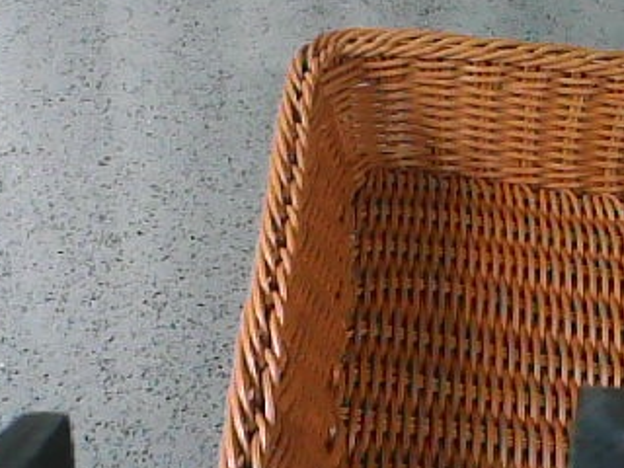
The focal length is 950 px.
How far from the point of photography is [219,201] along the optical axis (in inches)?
17.53

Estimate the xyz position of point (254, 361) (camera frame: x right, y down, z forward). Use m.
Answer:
(-0.018, 0.041, 0.310)

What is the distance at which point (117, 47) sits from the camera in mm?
515

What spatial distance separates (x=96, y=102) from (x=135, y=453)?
7.85 inches

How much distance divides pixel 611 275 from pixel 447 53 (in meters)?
0.122

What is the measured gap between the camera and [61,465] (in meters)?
0.105

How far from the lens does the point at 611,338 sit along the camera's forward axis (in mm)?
395

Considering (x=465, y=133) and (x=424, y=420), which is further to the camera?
(x=465, y=133)

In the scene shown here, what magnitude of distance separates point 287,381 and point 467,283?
0.399 feet

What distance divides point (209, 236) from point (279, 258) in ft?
0.322

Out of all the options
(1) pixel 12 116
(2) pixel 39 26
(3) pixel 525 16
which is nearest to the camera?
(1) pixel 12 116

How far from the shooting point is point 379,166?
17.75 inches

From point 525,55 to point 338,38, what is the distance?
0.085 metres

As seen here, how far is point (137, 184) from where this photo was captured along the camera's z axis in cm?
45.0

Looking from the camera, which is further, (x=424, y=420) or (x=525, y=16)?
(x=525, y=16)

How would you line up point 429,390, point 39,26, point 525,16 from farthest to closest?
point 525,16 → point 39,26 → point 429,390

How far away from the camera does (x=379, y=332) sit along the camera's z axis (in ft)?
1.275

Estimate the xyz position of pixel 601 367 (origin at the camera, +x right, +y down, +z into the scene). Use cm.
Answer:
(11.7, 5.4, 38.3)

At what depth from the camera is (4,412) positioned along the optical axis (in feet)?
1.205

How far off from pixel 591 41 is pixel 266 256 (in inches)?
11.89

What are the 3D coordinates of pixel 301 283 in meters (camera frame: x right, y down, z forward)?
(-0.004, 0.018, 0.345)

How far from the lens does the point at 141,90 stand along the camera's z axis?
494 mm

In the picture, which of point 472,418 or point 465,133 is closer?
point 472,418
